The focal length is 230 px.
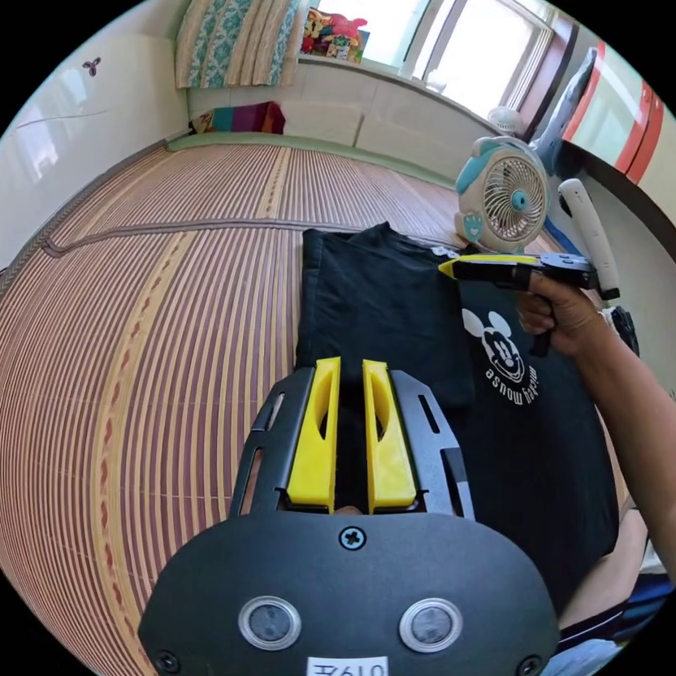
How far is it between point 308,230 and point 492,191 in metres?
0.547

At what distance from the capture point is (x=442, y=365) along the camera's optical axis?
28.5 cm

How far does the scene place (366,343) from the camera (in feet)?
0.926

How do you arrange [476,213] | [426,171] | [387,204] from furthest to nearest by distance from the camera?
[426,171], [387,204], [476,213]

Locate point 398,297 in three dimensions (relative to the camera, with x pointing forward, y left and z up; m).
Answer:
(0.348, -0.093, 0.064)

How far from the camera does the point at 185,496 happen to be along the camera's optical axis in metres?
0.150

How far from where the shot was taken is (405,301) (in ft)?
1.133

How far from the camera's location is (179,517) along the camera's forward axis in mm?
136

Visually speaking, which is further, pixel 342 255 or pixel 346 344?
pixel 342 255

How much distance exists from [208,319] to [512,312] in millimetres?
576

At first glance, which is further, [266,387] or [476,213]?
[476,213]

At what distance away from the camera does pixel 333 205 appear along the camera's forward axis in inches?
21.14

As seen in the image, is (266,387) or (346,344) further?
(346,344)

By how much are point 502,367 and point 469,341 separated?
75mm

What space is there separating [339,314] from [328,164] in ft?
2.824

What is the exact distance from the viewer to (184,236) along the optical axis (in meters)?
0.374

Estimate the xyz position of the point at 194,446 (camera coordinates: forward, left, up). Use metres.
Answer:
(0.180, 0.140, -0.101)

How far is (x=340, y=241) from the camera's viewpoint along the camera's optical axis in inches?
16.08

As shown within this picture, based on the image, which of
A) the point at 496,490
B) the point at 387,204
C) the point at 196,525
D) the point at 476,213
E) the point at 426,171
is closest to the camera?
the point at 196,525

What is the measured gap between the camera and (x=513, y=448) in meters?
0.234

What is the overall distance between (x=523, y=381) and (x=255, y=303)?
44.7 cm

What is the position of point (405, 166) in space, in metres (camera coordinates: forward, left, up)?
(1.229, -0.423, 1.126)
